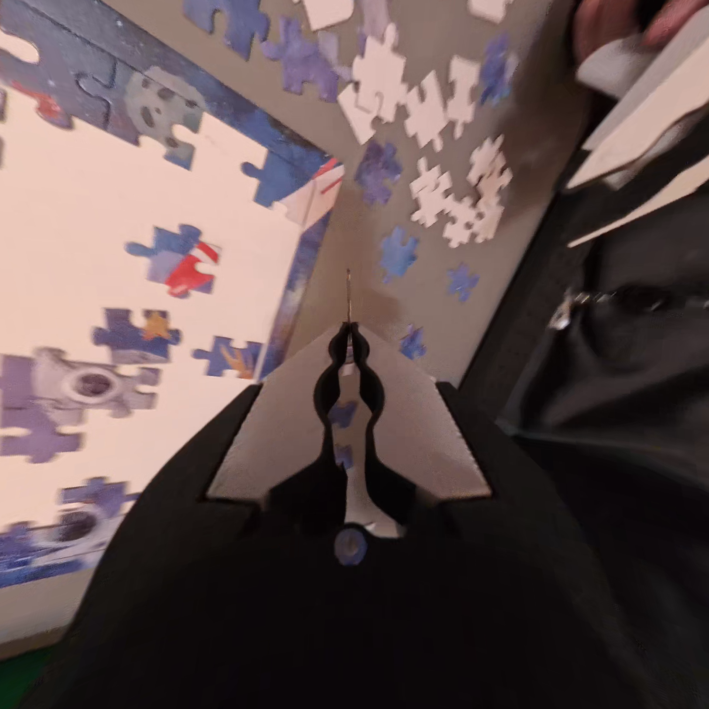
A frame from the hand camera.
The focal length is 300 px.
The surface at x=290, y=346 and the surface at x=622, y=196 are 20 cm apart.
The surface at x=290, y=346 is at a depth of 21 cm.
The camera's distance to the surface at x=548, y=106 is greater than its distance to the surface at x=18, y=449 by 9 cm.
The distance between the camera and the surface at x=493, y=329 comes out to 33 cm.
